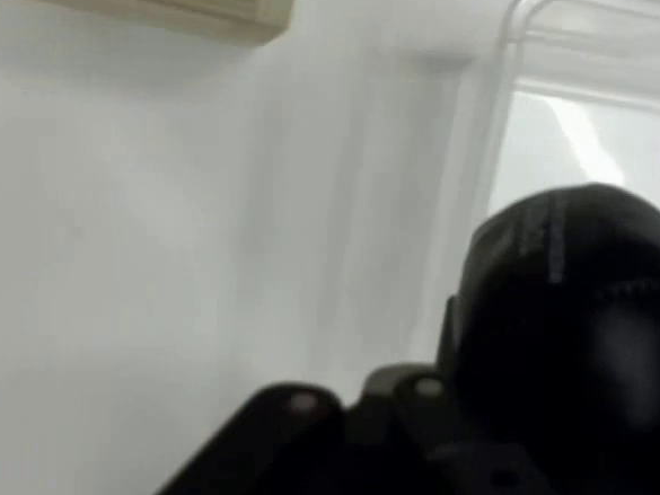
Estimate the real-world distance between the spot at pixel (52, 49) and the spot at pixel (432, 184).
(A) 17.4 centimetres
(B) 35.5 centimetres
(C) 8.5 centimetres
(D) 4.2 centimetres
(A)

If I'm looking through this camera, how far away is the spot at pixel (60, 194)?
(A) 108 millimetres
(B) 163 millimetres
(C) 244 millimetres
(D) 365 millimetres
(D)

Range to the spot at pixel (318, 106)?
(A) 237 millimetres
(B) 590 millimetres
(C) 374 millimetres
(C)

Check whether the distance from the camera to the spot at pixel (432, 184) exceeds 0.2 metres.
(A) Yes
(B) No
(A)

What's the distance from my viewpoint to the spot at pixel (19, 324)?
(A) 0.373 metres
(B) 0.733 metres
(A)

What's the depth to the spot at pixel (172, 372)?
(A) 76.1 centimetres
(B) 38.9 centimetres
(B)

